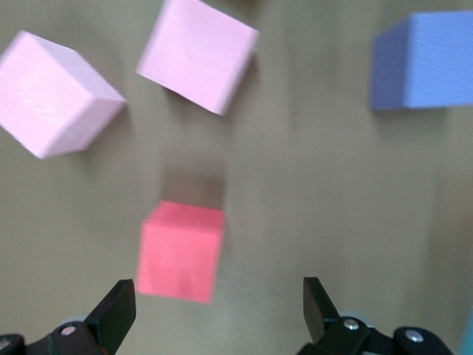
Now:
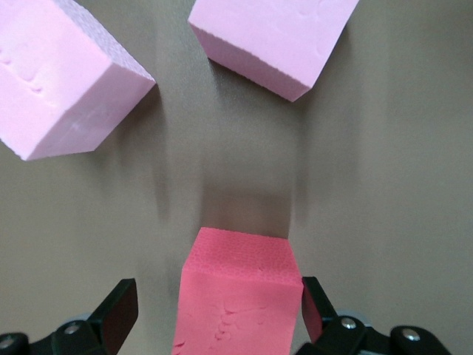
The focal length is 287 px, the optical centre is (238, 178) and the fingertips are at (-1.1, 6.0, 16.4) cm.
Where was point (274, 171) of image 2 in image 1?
[211, 162]
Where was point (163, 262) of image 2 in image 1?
[136, 227]
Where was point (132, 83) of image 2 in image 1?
[109, 106]
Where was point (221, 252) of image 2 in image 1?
[172, 216]
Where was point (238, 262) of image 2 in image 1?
[180, 222]
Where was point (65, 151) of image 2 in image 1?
[64, 152]
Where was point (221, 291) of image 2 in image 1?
[168, 239]
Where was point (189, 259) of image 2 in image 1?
[150, 219]
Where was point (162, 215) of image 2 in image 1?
[135, 194]
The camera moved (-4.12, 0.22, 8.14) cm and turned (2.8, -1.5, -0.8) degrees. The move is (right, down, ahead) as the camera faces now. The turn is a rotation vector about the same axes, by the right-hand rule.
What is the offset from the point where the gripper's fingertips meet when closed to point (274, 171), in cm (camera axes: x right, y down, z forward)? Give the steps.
Same point in image 1: (211, 162)
Lens distortion: small
With the camera's turn undone = (211, 162) rotated by (-2.8, 1.5, 0.8) degrees = (219, 176)
Shift in x = 219 − 274 = -55 px
Pixels from centre = 219 − 238 = -19 px
Depth = (focal length × move right − pixels from centre × move ahead) / shift = (287 × (-4.12) − (-19) × 8.14) / (-55) = (-1182.44 − (-154.66)) / (-55) = -1027.78 / (-55) = 18.7 cm
Right of the camera = (x − centre x) × depth / focal length = (274 − 238) × 18.7 / 287 = 2.3 cm
Down from the camera = (y − centre y) × depth / focal length = (171 − 178) × 18.7 / 287 = -0.5 cm
Offset = (right, down, depth) − fingertips = (2.3, -0.5, 18.7) − (-1.1, 6.0, 16.4) = (3.4, -6.5, 2.3) cm
Between the fingers? no
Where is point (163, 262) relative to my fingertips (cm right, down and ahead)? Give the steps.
Same point in image 1: (136, 227)
Lens distortion: small
With the camera's turn undone = (136, 227) rotated by (-2.8, 1.5, 0.8) degrees = (143, 240)
Shift in y = 240 − 262 = -22 px
Pixels from centre = 240 − 178 = 62 px
Depth = (focal length × move down − pixels from centre × move ahead) / shift = (287 × 0.22 − 62 × 8.14) / (-22) = (63.14 − 504.68) / (-22) = -441.54 / (-22) = 20.1 cm
Right of the camera = (x − centre x) × depth / focal length = (163 − 238) × 20.1 / 287 = -5.3 cm
Down from the camera = (y − centre y) × depth / focal length = (262 − 178) × 20.1 / 287 = 5.9 cm
Offset = (right, down, depth) − fingertips = (-5.3, 5.9, 20.1) − (-1.1, 6.0, 16.4) = (-4.2, -0.1, 3.7) cm
Between the fingers? no
